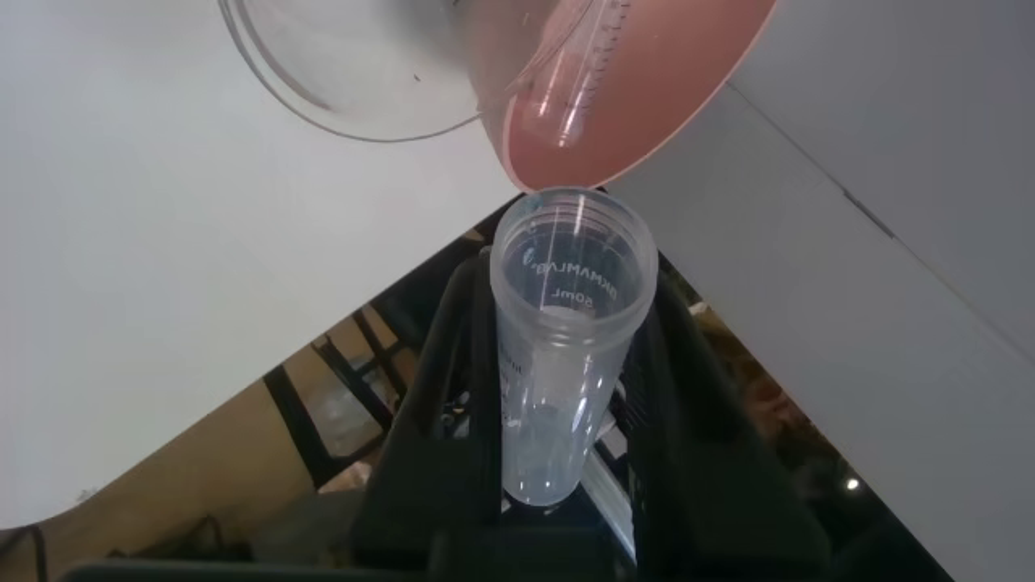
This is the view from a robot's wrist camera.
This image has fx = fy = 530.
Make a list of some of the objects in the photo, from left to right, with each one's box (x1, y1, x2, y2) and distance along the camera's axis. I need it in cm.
1. clear glass dish: [220, 0, 590, 142]; 22.6 cm
2. pink bowl: [482, 0, 775, 191]; 27.4 cm
3. clear graduated tube: [521, 0, 634, 147]; 27.6 cm

